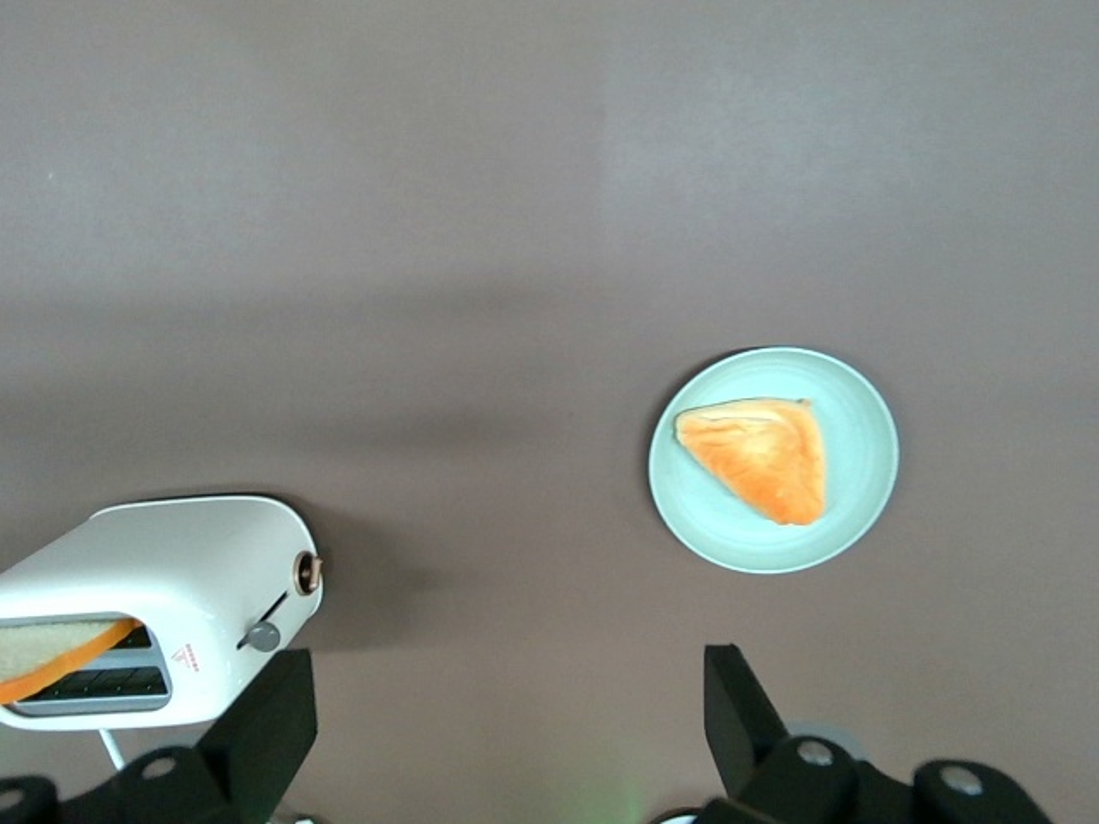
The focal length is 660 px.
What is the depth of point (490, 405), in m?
0.57
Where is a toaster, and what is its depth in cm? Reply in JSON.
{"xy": [174, 558], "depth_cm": 50.1}
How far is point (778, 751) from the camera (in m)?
0.10
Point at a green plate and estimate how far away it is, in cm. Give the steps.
Location: (859, 498)
Edge pixels: (648, 460), (898, 460)
Size in the image = 898 - 648 = 250 px
True size ~ 20.3 cm
Depth = focal length * true size / size in the image = 660 * 20.3 / 250 = 53.6 cm
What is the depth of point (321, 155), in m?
0.52
